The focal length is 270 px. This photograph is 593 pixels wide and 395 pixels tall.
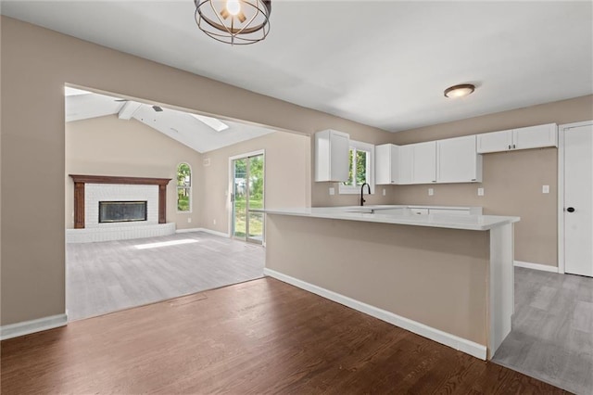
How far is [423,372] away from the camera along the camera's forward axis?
1760 mm

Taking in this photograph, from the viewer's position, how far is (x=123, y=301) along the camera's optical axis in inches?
114

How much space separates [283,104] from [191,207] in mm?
5967

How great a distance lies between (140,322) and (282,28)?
2.81 metres

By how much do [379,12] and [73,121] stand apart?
25.9 feet

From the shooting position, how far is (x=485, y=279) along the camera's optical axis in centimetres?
189

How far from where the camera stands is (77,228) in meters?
6.90

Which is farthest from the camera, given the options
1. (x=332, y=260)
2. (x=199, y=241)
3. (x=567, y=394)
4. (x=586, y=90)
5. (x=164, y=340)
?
(x=199, y=241)

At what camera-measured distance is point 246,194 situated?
6895mm

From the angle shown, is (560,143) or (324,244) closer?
(324,244)

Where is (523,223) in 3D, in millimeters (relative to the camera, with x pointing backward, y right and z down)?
(-4273, 3540, 411)

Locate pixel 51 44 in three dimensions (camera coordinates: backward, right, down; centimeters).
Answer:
(-233, -208, -130)

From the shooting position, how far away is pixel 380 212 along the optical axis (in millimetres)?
4438

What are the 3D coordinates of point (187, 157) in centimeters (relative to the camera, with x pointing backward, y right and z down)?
(-874, -347, -128)

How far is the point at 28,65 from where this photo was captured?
7.32 ft

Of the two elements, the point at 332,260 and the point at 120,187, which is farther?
the point at 120,187

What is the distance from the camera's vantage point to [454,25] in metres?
2.23

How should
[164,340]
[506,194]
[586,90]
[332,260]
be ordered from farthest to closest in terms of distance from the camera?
[506,194] > [586,90] > [332,260] > [164,340]

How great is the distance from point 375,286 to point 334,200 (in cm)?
239

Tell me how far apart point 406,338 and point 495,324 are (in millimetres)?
625

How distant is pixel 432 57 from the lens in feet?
9.08

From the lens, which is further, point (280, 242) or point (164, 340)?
point (280, 242)

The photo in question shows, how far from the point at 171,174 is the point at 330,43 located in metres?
7.28
